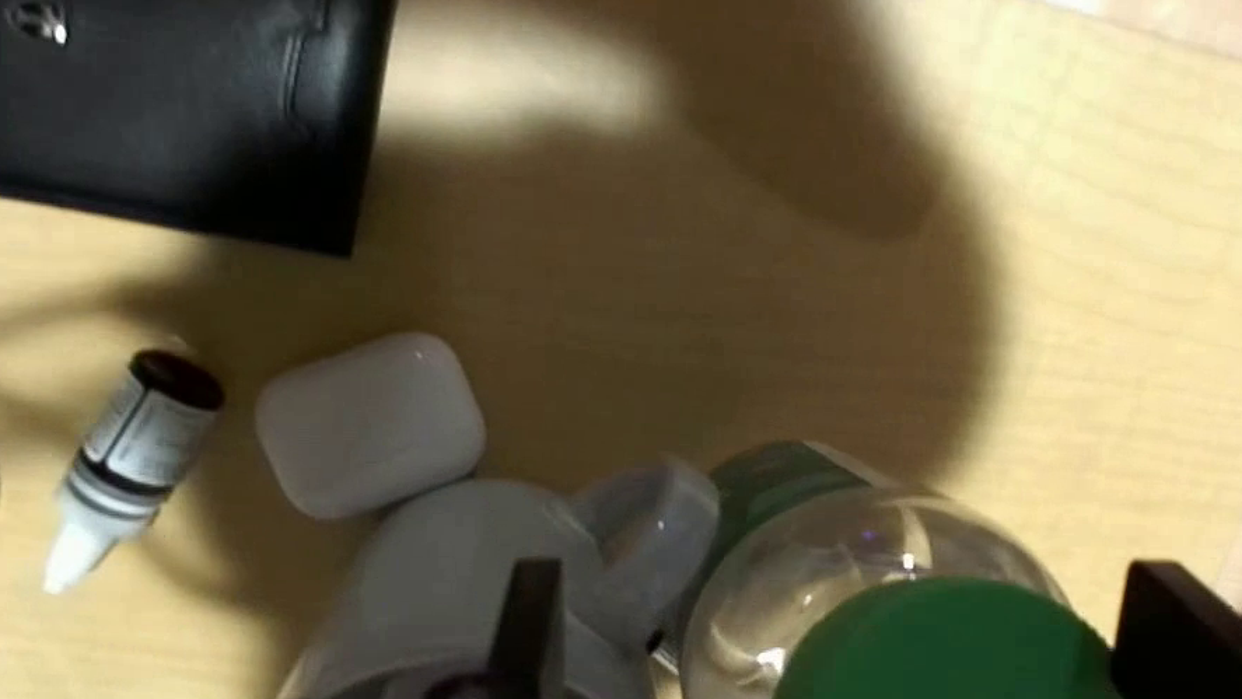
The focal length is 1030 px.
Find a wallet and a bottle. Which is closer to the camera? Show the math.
Wallet: at (158, 98), depth ≈ 23.9 cm
Bottle: at (139, 448), depth ≈ 26.5 cm
Compare the depths: 23.9 < 26.5
Answer: wallet
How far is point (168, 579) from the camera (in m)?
0.303
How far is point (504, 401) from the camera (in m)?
0.297
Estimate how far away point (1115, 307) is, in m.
0.309
